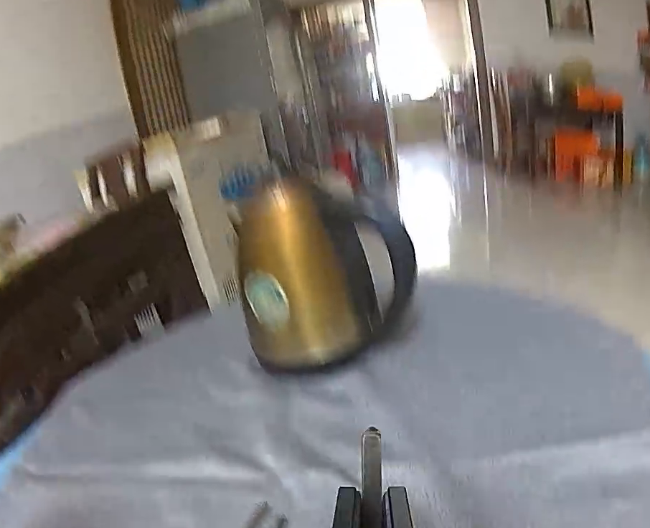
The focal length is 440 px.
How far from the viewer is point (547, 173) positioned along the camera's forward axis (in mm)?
3678

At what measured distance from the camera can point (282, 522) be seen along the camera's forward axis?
294mm

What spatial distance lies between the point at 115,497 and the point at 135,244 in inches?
22.65

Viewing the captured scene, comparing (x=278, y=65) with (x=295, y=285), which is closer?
(x=295, y=285)

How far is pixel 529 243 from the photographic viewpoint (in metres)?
2.287

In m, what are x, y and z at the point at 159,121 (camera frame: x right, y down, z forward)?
(-1.036, -0.956, 2.584)

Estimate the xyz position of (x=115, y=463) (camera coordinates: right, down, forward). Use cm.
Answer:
(-22.8, 19.4, 39.6)

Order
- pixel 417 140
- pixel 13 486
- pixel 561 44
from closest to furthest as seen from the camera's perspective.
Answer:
1. pixel 13 486
2. pixel 561 44
3. pixel 417 140

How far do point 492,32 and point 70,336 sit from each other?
443.3cm

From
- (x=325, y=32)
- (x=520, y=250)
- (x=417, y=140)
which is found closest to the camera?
(x=520, y=250)

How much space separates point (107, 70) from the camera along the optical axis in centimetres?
212.1

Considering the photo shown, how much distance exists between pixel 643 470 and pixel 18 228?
1184 millimetres

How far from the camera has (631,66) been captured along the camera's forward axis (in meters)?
3.400

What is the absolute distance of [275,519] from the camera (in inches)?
11.77

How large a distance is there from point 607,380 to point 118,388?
0.589 m

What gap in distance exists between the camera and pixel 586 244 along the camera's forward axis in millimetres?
2182

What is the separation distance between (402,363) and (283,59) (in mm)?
3020

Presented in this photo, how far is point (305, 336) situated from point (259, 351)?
6.8cm

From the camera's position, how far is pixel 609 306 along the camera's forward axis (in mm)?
1562

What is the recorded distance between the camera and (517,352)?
435 mm

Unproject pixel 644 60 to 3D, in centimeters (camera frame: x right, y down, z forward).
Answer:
(303.2, -236.0, 329.1)

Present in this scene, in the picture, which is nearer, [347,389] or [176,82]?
[347,389]

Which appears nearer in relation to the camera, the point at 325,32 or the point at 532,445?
the point at 532,445
